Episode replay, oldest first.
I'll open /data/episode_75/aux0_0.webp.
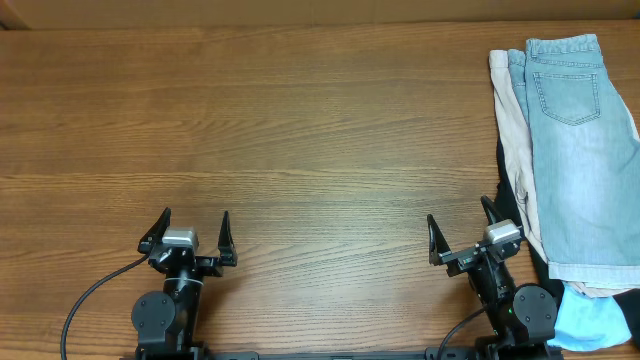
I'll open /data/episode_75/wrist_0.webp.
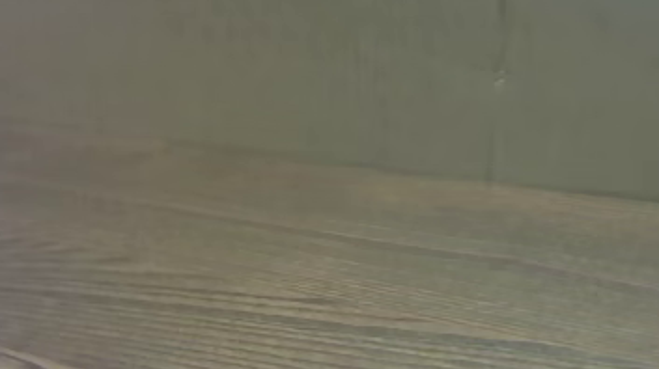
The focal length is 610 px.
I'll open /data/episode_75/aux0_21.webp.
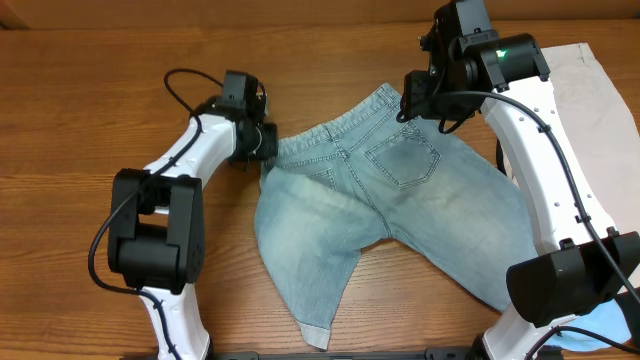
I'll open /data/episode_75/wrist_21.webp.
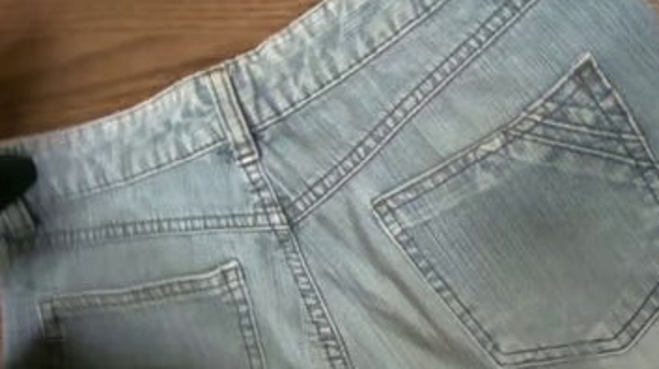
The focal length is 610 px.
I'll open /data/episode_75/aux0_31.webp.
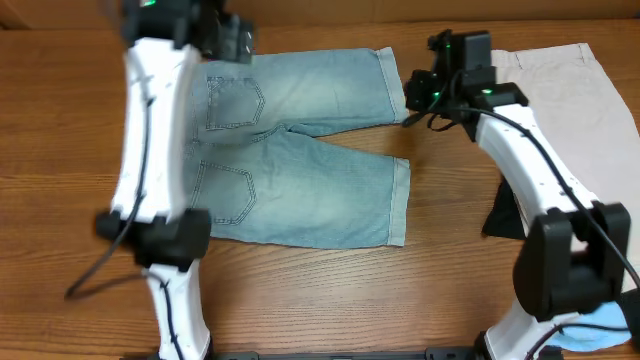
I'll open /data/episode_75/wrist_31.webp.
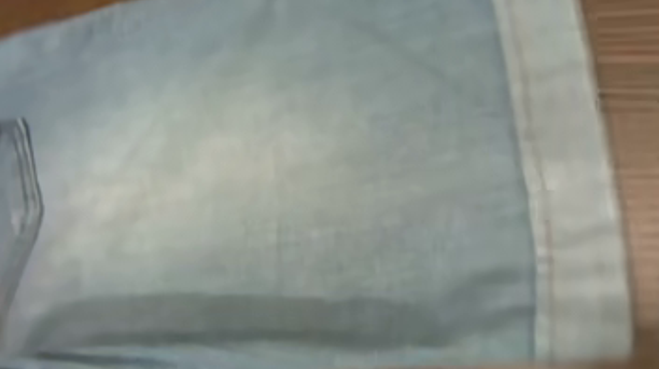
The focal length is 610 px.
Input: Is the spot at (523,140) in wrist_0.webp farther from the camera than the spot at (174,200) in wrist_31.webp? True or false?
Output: True
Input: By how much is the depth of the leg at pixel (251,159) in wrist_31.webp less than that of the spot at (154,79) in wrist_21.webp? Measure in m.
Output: 0.050
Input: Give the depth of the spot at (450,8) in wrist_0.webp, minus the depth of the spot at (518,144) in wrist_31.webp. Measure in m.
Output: 0.324
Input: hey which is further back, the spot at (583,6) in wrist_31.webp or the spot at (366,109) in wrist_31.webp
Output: spot at (366,109) in wrist_31.webp
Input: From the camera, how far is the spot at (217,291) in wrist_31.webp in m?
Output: 0.305
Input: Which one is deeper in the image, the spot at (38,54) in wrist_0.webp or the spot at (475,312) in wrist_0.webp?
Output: spot at (38,54) in wrist_0.webp
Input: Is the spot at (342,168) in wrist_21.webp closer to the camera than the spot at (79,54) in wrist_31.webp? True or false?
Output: True
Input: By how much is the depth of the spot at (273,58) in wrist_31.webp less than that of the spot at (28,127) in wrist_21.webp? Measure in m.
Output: 0.074
